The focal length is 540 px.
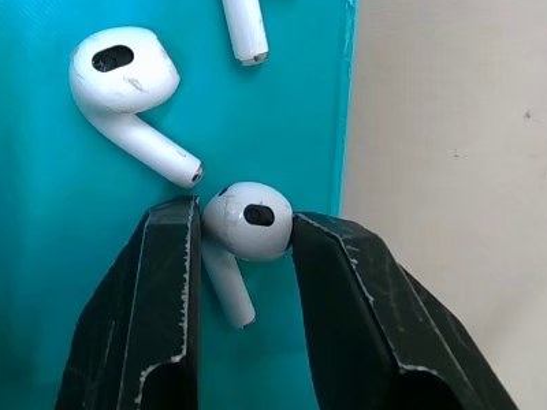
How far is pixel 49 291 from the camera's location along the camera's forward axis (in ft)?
0.328

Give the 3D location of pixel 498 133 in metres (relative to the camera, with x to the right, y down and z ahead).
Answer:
(0.050, -0.016, 0.126)

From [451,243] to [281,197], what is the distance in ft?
0.173

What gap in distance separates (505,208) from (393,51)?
0.050 m

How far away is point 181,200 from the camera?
0.095m

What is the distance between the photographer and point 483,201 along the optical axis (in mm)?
131

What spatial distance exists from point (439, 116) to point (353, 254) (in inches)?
2.16

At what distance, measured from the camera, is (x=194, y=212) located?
91mm

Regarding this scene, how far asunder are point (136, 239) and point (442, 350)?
0.044 metres

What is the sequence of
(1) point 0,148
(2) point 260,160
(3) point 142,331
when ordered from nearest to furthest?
(3) point 142,331 → (1) point 0,148 → (2) point 260,160

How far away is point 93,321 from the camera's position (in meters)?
0.065

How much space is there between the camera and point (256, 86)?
0.104 metres

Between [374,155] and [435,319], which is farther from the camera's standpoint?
[374,155]

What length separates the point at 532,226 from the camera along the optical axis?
5.45 inches

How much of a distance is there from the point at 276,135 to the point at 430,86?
3.4 centimetres

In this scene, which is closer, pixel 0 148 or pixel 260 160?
pixel 0 148

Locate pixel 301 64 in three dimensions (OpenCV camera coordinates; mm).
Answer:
(5, -27, 105)

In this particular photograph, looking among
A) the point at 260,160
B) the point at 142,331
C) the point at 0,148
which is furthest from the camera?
the point at 260,160

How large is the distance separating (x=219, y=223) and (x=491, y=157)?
0.222 feet

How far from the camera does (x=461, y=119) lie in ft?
0.398

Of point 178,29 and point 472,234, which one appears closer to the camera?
point 178,29

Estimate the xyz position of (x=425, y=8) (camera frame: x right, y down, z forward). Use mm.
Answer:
(30, -39, 109)

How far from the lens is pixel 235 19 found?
9.5cm
